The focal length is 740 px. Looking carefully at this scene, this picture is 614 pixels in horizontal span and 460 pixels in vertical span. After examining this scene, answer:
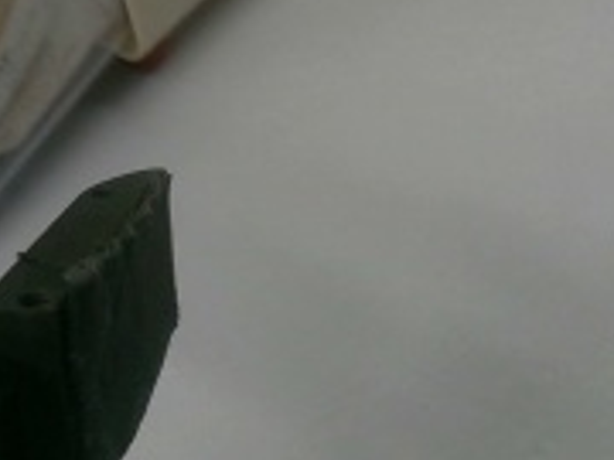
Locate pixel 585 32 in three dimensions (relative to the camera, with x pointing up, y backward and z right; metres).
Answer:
(0.064, -0.231, 0.090)

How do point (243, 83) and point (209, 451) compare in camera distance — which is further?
point (243, 83)

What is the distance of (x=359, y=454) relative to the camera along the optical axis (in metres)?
0.16

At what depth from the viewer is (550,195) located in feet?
0.64

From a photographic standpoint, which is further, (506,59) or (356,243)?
(506,59)

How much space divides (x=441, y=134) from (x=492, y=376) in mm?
74

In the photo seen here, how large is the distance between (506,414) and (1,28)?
0.14 meters

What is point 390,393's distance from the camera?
16.6cm

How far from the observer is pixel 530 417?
0.527 feet

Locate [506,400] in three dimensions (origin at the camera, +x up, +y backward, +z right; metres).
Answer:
(-0.037, -0.163, 0.044)

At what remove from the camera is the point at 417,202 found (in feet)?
0.64

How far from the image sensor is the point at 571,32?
0.23 meters

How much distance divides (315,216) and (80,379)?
128 mm

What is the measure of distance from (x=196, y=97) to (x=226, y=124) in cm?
1.6

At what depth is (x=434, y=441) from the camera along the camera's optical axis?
0.16 metres

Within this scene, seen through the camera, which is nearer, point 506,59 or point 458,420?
point 458,420

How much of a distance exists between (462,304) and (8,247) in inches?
4.59

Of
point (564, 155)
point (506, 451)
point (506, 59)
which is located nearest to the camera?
point (506, 451)

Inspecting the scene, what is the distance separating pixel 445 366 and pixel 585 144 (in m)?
0.08

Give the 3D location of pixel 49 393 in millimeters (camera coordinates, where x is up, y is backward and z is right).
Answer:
(-15, -71, -24)

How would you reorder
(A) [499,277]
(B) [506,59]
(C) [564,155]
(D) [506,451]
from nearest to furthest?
(D) [506,451], (A) [499,277], (C) [564,155], (B) [506,59]

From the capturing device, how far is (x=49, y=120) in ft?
0.64

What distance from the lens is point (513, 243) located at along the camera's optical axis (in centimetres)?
18.7
